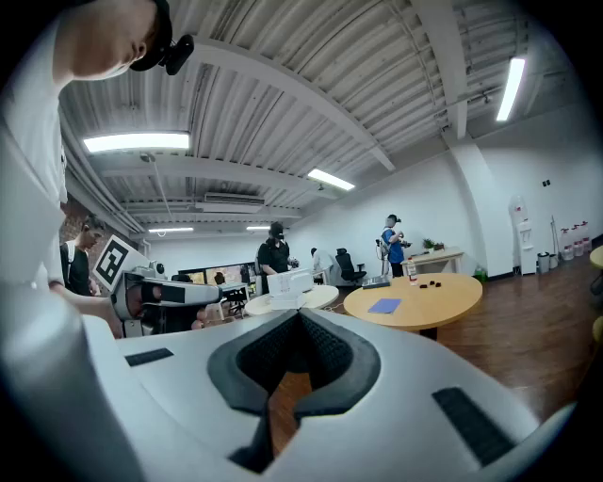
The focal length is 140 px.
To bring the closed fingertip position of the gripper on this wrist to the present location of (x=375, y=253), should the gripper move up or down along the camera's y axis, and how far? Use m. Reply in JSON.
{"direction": "down", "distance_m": 0.341}

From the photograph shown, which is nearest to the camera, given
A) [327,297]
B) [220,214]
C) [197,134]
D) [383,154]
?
[327,297]

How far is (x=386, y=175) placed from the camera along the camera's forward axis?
2889 millimetres

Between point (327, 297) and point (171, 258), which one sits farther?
point (171, 258)

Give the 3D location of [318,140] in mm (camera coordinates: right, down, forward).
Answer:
(325, -1658, 2133)

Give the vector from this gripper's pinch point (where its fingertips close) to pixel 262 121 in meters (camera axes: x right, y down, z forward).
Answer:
(-0.497, -1.623, 1.466)

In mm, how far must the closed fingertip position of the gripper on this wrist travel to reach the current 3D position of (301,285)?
1505

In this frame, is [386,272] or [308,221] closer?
[386,272]

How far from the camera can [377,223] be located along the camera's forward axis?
3.251 meters

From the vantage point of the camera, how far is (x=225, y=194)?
285.5cm

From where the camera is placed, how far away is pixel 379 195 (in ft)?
10.293

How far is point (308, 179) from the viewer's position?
333.1 cm

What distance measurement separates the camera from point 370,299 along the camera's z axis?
3.068 feet

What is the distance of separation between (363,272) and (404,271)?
144.1 centimetres

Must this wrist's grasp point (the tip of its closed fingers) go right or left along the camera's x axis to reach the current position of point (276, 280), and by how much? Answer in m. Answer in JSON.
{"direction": "left", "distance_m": 0.237}

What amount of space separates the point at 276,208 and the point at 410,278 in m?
4.222

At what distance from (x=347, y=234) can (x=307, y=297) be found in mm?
2983

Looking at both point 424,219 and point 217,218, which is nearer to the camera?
point 424,219

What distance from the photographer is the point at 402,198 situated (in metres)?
2.718

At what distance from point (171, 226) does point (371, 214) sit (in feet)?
20.231

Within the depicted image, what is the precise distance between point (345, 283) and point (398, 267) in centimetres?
198.0

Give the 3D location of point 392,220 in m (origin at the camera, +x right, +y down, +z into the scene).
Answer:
(1.740, -0.327, 2.390)

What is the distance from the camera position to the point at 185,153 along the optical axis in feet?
5.563

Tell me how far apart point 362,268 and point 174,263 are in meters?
5.898

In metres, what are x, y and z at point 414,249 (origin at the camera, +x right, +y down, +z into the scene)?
(2.491, 0.259, 2.611)

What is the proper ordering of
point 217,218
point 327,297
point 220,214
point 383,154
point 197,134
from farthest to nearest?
point 217,218 > point 220,214 > point 383,154 > point 197,134 > point 327,297

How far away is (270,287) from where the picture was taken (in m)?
1.529
